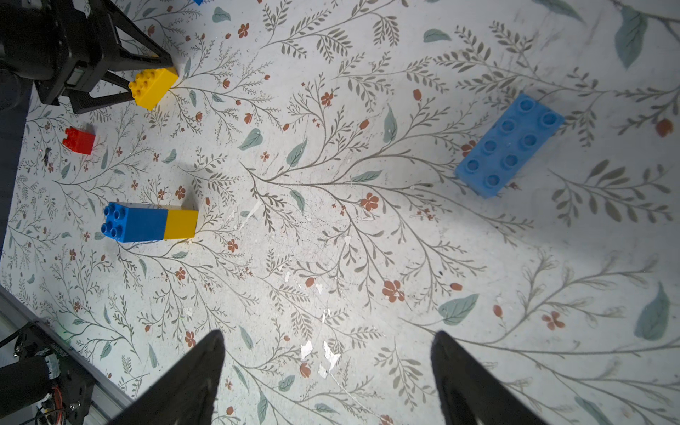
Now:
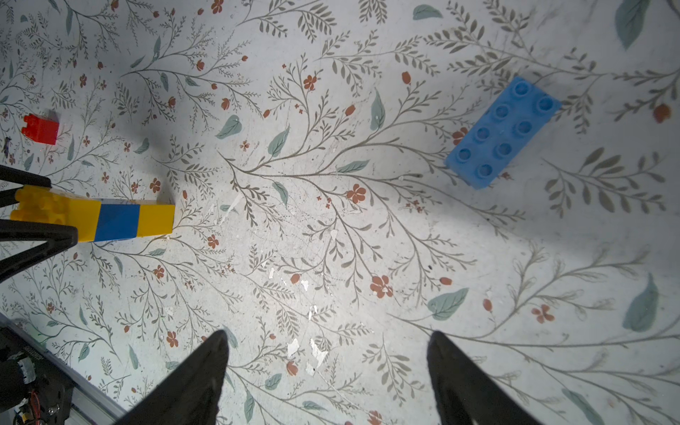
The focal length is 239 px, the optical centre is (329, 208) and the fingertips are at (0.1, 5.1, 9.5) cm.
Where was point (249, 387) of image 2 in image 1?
[263, 388]
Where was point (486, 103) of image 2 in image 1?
[493, 118]
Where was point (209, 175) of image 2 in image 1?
[230, 183]
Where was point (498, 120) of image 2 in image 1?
[504, 134]
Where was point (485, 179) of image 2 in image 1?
[492, 188]
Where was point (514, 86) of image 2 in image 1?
[519, 103]
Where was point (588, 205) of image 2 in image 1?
[594, 214]
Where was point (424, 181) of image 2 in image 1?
[435, 190]
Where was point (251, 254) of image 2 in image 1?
[268, 258]
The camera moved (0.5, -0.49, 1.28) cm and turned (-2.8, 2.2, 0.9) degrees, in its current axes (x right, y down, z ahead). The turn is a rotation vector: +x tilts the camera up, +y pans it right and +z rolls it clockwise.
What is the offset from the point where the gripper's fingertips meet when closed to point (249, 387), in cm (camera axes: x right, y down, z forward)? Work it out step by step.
Match in image 1: (263, 388)
Lens distortion: small
Without the rotation = (263, 388) rotated by (2.8, -2.2, -0.9) degrees = (258, 373)
Parallax in y = 373 − 387 = -14 px
Pixels from centre = 373 − 208 = 165 px
Depth = (focal length × move down − pixels from centre × move ahead) / parallax = (239 × (-0.49) − 165 × 1.28) / (-14) = (-117.11 − 211.2) / (-14) = -328.31 / (-14) = 23.5 cm
Right of the camera ≈ -7.8 cm
Down from the camera ≈ 16.5 cm
From the fingertips = (right, down, depth) − fingertips = (-7.8, 16.5, 23.5) − (0.1, 5.1, 9.5) = (-7.9, 11.4, 14.0) cm
If I closed now, would that point be between the fingertips? no
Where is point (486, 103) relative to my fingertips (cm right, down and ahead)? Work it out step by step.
Match in image 1: (493, 118)
Lens distortion: small
Without the rotation = (493, 118) rotated by (2.8, -2.2, -0.9) degrees = (481, 104)
Parallax in x = 481 − 486 = -5 px, too small to triangulate
Estimated depth ≈ 17.7 cm
Right of the camera ≈ 11.7 cm
Down from the camera ≈ -7.2 cm
From the fingertips = (right, down, depth) − fingertips = (11.7, -7.2, 17.7) − (0.1, 5.1, 9.5) = (11.6, -12.3, 8.2) cm
If I closed now, would that point be between the fingertips? no
